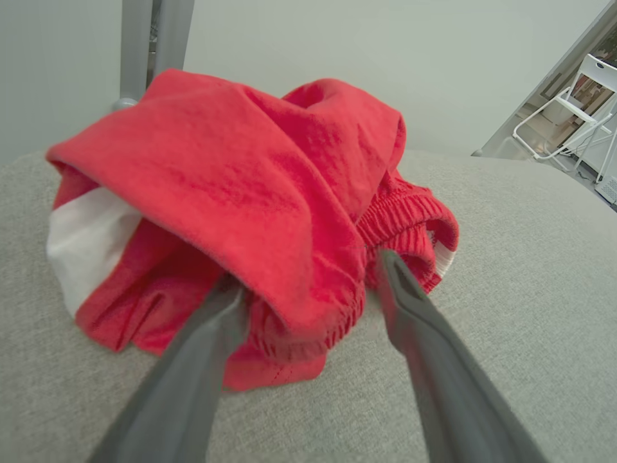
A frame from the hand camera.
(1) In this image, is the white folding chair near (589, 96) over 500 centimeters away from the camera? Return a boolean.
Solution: False
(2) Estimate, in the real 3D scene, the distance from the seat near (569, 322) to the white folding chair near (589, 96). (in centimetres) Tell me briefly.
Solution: Approximately 320.1 centimeters.
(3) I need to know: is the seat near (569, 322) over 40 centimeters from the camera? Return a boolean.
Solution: False
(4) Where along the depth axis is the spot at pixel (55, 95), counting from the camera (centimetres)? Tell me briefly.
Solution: Somewhere near 38.5 centimeters.
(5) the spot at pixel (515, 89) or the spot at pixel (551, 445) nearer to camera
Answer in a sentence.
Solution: It looks like the spot at pixel (551, 445) is nearer.
